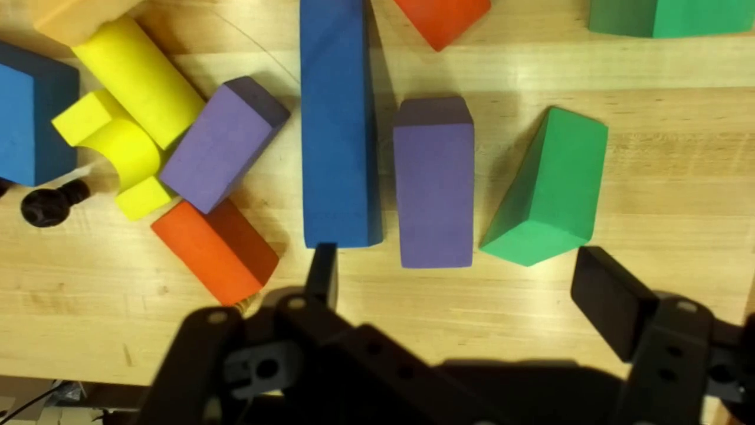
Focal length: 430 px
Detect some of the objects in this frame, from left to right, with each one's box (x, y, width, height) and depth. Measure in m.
- blue block: [0, 42, 79, 145], 0.255 m
- black chess pawn: [21, 179, 70, 48], 0.282 m
- yellow arch block: [52, 90, 122, 130], 0.256 m
- yellow arch block: [73, 16, 132, 133], 0.242 m
- orange block: [152, 200, 127, 106], 0.281 m
- purple block: [160, 77, 130, 137], 0.244 m
- blue block: [300, 0, 83, 248], 0.236 m
- purple block: [393, 97, 81, 172], 0.196 m
- green block: [481, 107, 127, 159], 0.232 m

